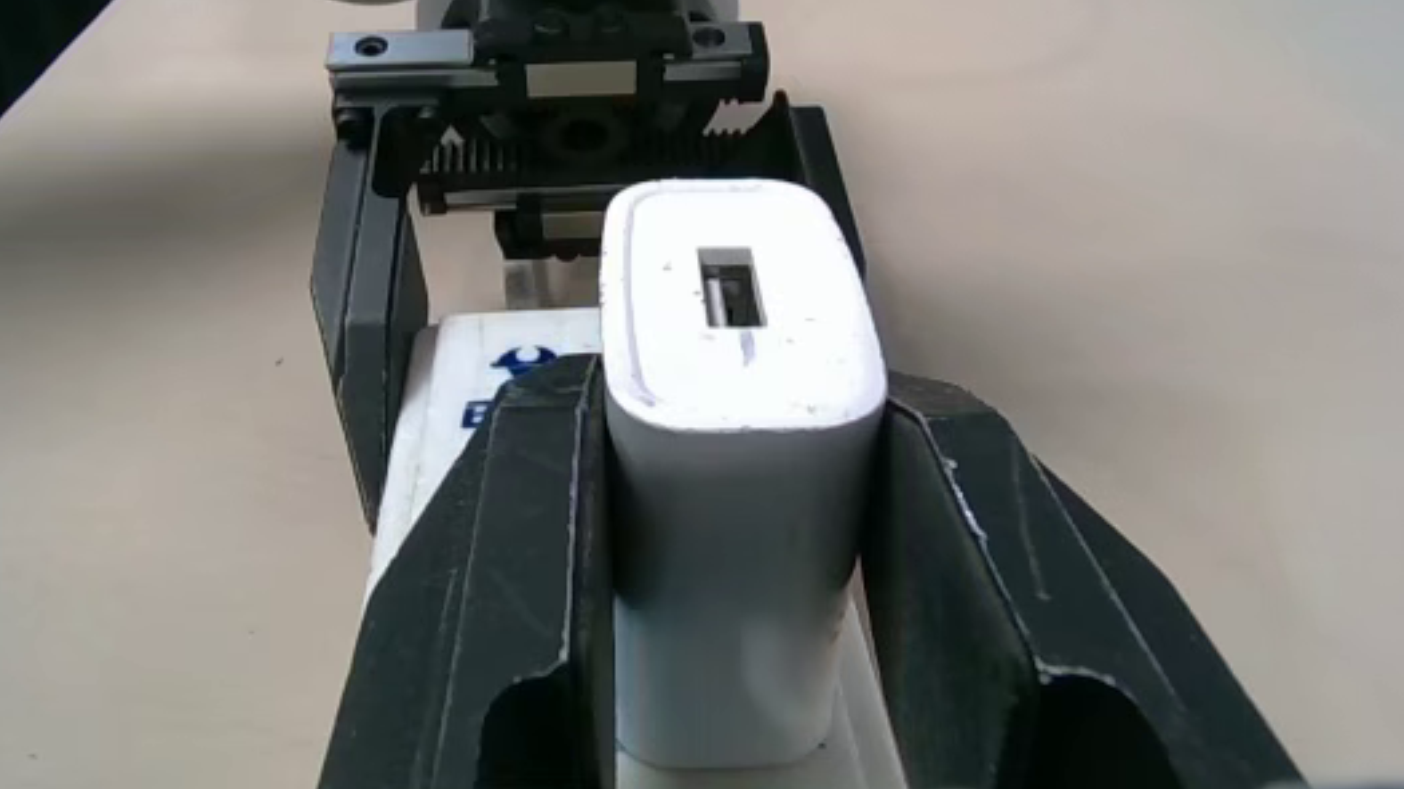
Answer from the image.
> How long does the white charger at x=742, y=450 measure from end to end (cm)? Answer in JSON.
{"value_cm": 5.7}
